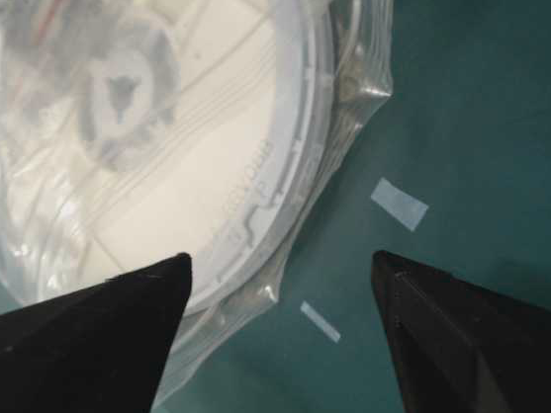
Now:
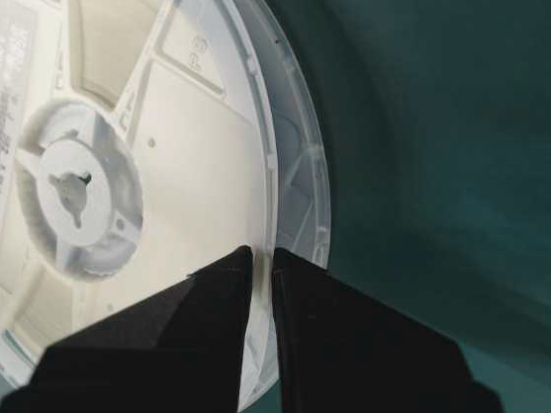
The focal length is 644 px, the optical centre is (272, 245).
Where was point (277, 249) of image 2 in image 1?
moved
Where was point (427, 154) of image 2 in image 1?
out of view
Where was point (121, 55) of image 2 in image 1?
out of view
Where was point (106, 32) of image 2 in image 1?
out of view
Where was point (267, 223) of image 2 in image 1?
moved
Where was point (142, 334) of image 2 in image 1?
on the gripper
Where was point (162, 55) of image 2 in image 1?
out of view
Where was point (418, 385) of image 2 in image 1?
on the gripper
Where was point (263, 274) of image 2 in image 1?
moved
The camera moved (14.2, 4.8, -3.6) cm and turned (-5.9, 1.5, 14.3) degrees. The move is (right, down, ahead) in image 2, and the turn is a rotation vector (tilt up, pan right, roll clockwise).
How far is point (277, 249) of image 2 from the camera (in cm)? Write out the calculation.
Same point in image 1: it moved, so can't triangulate
Depth by eye ≈ 15.2 cm
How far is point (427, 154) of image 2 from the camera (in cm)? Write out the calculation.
Same point in image 1: out of view, so can't triangulate
Depth by eye ≈ 14.5 cm
